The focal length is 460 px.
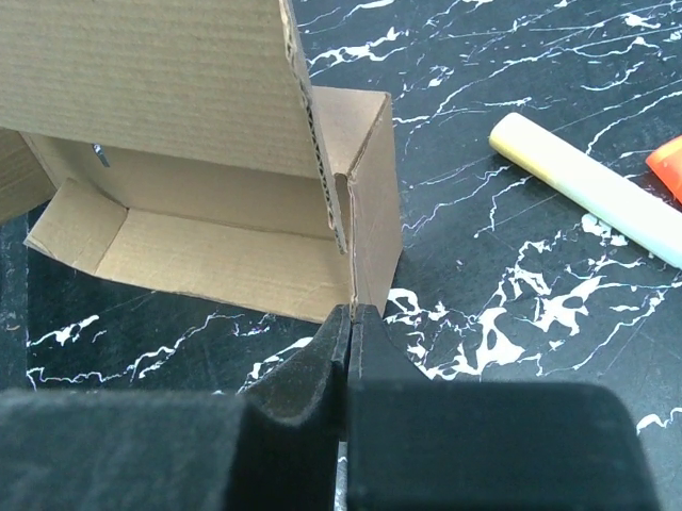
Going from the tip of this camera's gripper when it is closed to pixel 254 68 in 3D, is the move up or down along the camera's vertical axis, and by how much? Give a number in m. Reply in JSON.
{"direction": "up", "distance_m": 0.072}

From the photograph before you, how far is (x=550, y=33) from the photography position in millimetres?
288

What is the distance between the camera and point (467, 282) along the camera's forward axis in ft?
0.751

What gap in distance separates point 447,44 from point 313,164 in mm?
208

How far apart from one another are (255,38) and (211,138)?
4.3cm

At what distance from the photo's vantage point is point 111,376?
10.03 inches

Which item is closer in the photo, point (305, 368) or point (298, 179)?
point (305, 368)

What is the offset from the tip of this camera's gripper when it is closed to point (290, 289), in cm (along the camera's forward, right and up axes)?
(10.0, -3.1, 0.1)

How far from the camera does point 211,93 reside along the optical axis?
14.4 cm

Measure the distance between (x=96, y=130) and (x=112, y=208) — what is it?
123mm

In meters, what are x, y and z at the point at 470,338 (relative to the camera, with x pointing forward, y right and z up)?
(0.216, 0.062, -0.040)

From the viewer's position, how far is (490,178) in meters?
0.252

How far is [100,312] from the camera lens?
0.902 feet

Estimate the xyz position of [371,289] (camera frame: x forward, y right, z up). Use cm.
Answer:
(20.4, 1.4, -1.5)

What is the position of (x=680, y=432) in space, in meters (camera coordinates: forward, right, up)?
(0.178, 0.141, -0.074)

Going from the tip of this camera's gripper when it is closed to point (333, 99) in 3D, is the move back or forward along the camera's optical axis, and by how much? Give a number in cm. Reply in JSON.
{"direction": "forward", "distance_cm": 3.0}

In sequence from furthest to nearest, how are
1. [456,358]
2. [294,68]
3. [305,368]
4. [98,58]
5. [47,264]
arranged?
[47,264] → [456,358] → [98,58] → [294,68] → [305,368]

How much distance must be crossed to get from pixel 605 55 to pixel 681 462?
22.9 centimetres

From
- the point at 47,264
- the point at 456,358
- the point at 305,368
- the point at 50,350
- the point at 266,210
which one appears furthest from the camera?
the point at 47,264

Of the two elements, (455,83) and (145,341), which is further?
(455,83)

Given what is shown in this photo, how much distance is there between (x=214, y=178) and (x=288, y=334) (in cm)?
8.8

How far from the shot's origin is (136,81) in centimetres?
15.2

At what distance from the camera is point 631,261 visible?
0.698 feet

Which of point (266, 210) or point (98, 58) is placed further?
point (266, 210)

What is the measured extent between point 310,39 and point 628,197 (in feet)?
0.786

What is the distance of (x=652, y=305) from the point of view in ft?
0.663

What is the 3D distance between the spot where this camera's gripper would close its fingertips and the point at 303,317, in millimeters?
96
